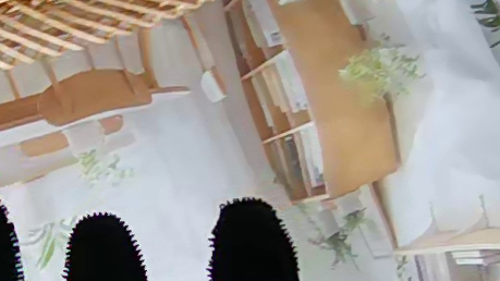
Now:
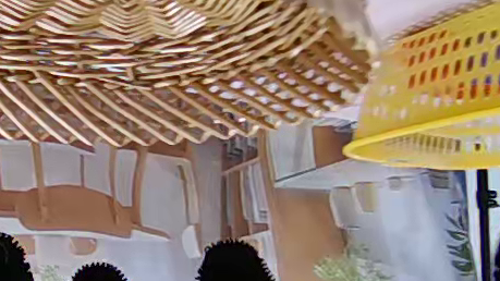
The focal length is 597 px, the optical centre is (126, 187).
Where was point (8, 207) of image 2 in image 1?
[32, 112]
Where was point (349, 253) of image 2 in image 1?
[370, 47]
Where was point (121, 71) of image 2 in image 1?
out of view
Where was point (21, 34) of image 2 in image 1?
out of view
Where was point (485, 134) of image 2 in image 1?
out of view
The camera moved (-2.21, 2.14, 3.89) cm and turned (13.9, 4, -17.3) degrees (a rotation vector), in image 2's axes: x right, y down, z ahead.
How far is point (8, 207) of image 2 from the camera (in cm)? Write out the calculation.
Same point in image 1: (32, 112)
Lens distortion: small
Corrected for the turn = (32, 112) rotated by (-13.9, -4, 17.3) degrees = (-5, 224)
Shift in y = 224 - 207 = 17 px
Pixels from centre = 224 - 187 = 37 px
Depth = (focal length * move down - pixels from centre * move ahead) / shift = (597 * 2.14 - 37 * 3.89) / 17 = (1277.58 - 143.93) / 17 = 1133.65 / 17 = 66.7 cm
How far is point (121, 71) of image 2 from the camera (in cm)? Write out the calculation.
Same point in image 1: out of view, so can't triangulate
Depth by eye: about 34.9 cm
